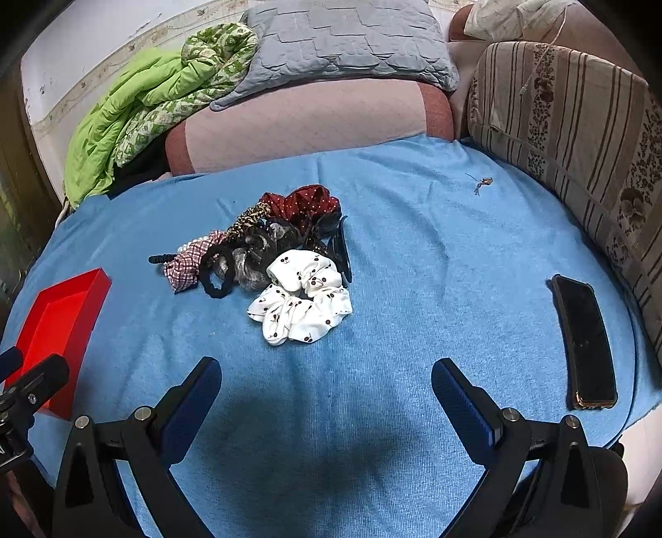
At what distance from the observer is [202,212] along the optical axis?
39.6 centimetres

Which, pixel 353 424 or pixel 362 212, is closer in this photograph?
pixel 353 424

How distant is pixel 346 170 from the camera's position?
436 millimetres

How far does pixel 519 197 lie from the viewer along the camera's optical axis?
338 mm

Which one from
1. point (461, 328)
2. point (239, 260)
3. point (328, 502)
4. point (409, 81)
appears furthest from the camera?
point (409, 81)

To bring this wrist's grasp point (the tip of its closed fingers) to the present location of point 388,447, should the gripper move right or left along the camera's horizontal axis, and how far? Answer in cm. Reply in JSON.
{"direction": "right", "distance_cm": 4.1}

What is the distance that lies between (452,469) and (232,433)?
16.3 cm

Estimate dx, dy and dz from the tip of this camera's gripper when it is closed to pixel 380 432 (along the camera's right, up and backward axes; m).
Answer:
(0.037, -0.066, -0.026)

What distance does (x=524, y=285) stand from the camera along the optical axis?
0.221 m

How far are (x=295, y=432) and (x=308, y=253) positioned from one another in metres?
0.147

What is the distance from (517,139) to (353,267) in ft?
1.586

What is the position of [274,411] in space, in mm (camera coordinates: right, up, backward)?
(-39, -95, -173)

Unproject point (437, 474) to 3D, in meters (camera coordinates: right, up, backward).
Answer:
(0.076, -0.129, -0.126)

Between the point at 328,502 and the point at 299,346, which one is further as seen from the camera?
the point at 299,346

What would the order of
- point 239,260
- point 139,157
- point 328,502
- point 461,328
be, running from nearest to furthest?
point 328,502 → point 461,328 → point 239,260 → point 139,157

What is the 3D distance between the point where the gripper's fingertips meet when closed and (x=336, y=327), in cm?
9.1

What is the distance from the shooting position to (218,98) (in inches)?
18.98

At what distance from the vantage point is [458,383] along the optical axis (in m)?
0.083

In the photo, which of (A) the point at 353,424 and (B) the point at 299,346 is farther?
(B) the point at 299,346

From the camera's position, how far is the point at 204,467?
139 millimetres

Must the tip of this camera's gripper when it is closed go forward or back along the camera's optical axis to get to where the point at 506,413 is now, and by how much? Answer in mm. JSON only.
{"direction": "back", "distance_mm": 68}

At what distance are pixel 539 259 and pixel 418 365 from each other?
0.758 feet

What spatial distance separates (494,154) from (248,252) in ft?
1.946

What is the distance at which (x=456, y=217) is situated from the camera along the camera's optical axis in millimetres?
310

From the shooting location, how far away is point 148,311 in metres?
0.253

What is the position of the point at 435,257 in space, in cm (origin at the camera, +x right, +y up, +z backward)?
(12.1, 3.1, -26.3)

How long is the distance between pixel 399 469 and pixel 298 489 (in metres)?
0.070
